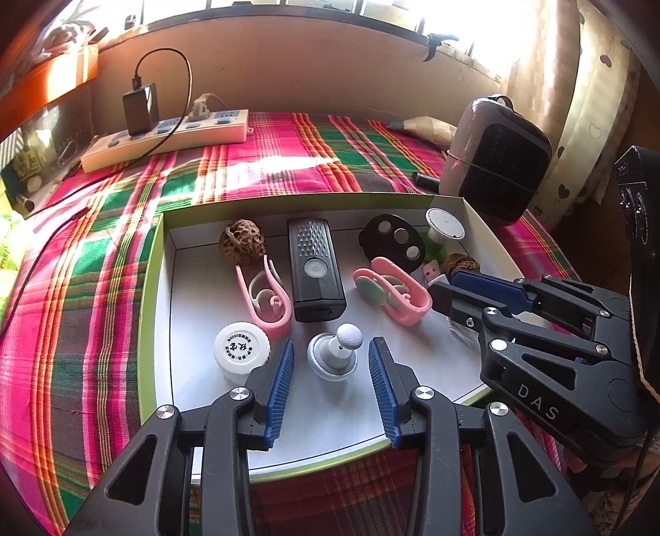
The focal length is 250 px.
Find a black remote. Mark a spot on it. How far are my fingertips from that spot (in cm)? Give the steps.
Where the fingertips would meet: at (329, 346), depth ≈ 13.1 cm
Black remote: at (319, 300), depth ≈ 12.8 cm
Ahead = object depth − fingertip depth = 12.8 − 13.1 = -0.3 cm
Right of the fingertips ≈ -0.5 cm
Down from the fingertips ≈ -2.5 cm
Distance = √(ahead² + right² + down²) = √((-0.3)² + (-0.5)² + (-2.5)²) = 2.6 cm
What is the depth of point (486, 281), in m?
0.136
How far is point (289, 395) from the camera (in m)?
0.117
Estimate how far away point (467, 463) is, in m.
0.100
